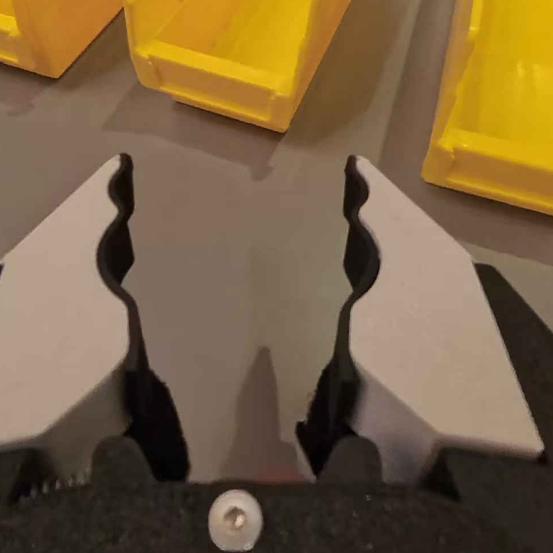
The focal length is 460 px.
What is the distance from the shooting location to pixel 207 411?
0.698 feet

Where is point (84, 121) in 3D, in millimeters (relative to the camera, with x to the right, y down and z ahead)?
(-125, -101, 278)

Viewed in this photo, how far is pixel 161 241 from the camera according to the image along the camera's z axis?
24.6 cm

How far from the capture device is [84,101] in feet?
0.936

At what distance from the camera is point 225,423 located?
0.211 meters

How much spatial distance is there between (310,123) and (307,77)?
0.031m

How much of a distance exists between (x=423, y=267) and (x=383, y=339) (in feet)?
0.071

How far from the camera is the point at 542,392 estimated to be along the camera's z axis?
0.073 metres

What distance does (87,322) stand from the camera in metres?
0.078

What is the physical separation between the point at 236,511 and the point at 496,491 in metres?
0.032

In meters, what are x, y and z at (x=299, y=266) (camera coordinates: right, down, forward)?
(0.011, -0.007, 0.245)

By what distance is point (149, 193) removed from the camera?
0.258 meters

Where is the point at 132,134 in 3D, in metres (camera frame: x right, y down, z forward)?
(-0.092, -0.090, 0.276)

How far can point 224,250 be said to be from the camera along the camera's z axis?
246 millimetres

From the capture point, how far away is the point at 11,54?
26.1 cm
